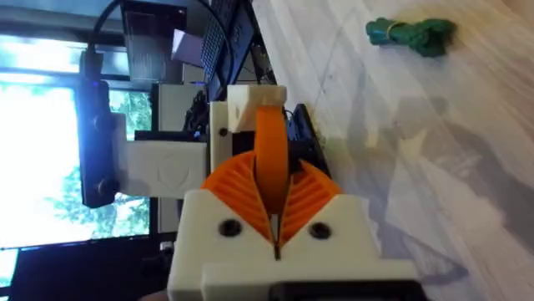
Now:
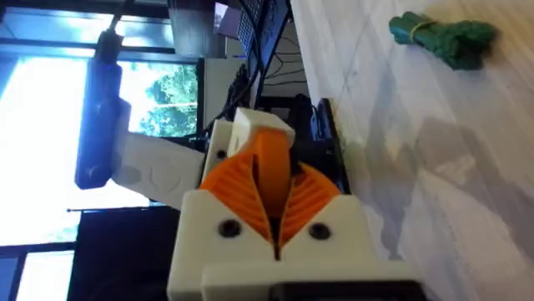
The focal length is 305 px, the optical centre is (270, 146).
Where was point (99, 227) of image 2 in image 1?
[40, 265]
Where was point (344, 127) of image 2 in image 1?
[322, 125]
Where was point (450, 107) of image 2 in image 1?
[422, 89]
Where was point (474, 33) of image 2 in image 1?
[438, 26]
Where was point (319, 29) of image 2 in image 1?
[292, 44]
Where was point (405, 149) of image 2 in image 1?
[384, 132]
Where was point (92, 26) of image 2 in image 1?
[34, 52]
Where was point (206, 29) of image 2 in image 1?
[163, 55]
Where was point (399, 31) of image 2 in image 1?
[375, 32]
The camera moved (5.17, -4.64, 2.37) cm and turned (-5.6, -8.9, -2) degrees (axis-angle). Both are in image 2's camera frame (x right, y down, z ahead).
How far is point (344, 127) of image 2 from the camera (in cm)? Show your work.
Same point in image 1: (322, 125)
Lens distortion: small
Without the rotation = (322, 125) rotated by (5.6, 8.9, 2) degrees = (375, 96)
Parallax in x = 375 - 344 = 31 px
Pixels from centre = 375 - 270 = 105 px
Depth = (focal length * move right - pixels from centre * move ahead) / parallax = (305 * 5.17 - 105 * 2.37) / 31 = (1576.85 - 248.85) / 31 = 1328 / 31 = 42.8 cm
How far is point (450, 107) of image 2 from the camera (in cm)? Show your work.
Same point in image 1: (422, 89)
Lens distortion: small
Without the rotation = (422, 89) rotated by (5.6, 8.9, 2) degrees = (494, 57)
Parallax in y = 57 - 107 = -50 px
Pixels from centre = 57 - 146 = -89 px
Depth = (focal length * move down - pixels from centre * move ahead) / parallax = (305 * (-4.64) - (-89) * 2.37) / (-50) = (-1415.2 - (-210.93)) / (-50) = -1204.27 / (-50) = 24.1 cm
